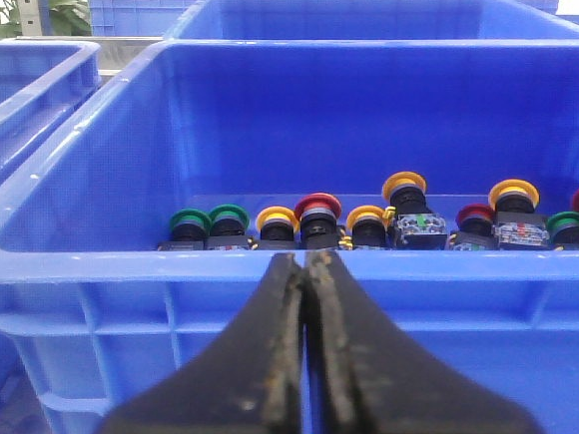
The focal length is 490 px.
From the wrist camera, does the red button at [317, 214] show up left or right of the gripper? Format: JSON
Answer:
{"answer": "right"}
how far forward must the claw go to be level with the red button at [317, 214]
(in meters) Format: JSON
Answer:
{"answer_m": 0.277}
